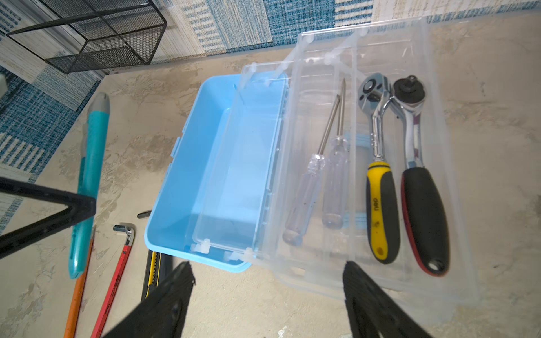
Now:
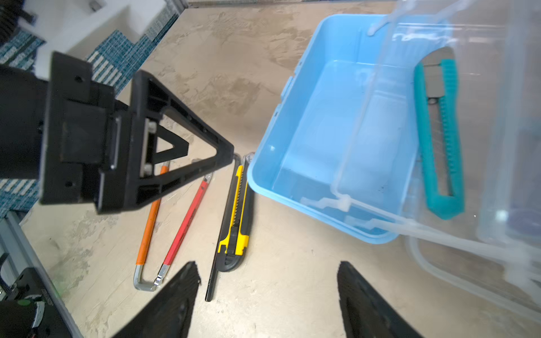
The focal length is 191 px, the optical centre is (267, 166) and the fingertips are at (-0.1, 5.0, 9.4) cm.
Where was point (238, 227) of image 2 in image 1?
[156, 284]
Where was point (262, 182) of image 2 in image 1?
[158, 240]
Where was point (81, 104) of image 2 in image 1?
out of view
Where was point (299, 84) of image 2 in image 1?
[189, 140]
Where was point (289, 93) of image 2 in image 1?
[178, 152]
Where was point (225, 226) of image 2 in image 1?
[145, 286]
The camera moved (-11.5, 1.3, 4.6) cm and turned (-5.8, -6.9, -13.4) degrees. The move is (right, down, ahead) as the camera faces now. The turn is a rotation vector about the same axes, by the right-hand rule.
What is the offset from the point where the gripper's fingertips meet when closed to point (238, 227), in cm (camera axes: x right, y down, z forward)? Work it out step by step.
In image 1: (156, 284)
Lens distortion: small
Corrected for the turn = (156, 284) rotated by (5.8, 6.9, 13.4) degrees = (170, 230)
Shift in x = 170 - 238 = -68 px
Pixels from centre = 170 - 267 = -97 px
Depth = (focal length * move right - pixels from centre * move ahead) / shift = (191 * (-11.5) - (-97) * 4.6) / (-68) = (-2196.5 - (-446.2)) / (-68) = -1750.3 / (-68) = 25.7 cm
Right of the camera ≈ -3.8 cm
Down from the camera ≈ 7.7 cm
Offset = (right, down, depth) - fingertips = (-3.8, 7.7, 25.7) - (-0.1, 5.0, 9.4) = (-3.7, 2.7, 16.3) cm
Between the fingers? no
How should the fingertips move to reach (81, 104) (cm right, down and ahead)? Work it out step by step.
In image 1: out of view, so can't triangulate
Depth by eye ≈ 9.0 cm
Right of the camera = (x - centre x) * depth / focal length = (81 - 267) * 9.0 / 191 = -8.8 cm
Down from the camera = (y - centre y) * depth / focal length = (104 - 166) * 9.0 / 191 = -2.9 cm
Offset = (right, down, depth) - fingertips = (-8.8, -2.9, 9.0) - (-0.1, 5.0, 9.4) = (-8.7, -7.9, -0.4) cm
Between the fingers? no
